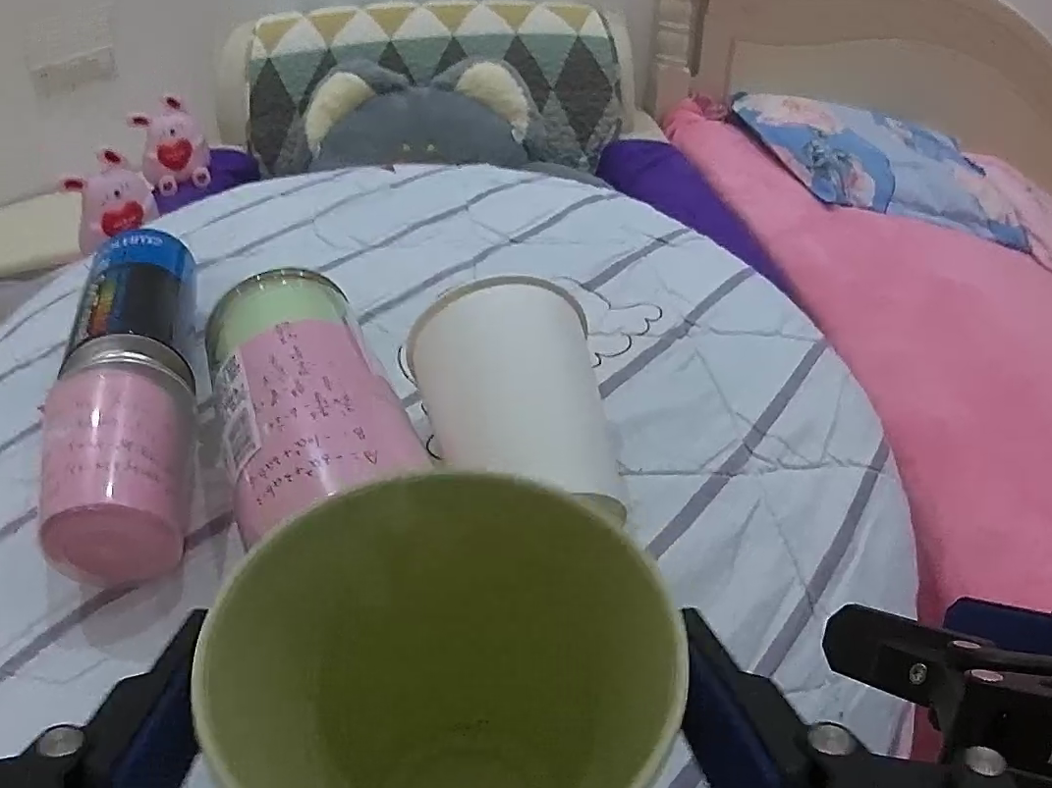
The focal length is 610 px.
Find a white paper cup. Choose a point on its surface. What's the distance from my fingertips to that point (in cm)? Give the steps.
Where the fingertips would meet: pixel (439, 610), depth ≈ 13.1 cm
White paper cup: pixel (500, 357), depth ≈ 19.6 cm
Forward = object depth − fingertip depth = 19.6 − 13.1 = 6.5 cm
Right of the fingertips ≈ 2.0 cm
Down from the fingertips ≈ -6.6 cm
Straight-line distance = √(forward² + right² + down²) = √(6.5² + 2.0² + (-6.6)²) = 9.5 cm
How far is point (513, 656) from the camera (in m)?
0.132
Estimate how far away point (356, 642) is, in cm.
12.4
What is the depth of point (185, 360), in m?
0.239
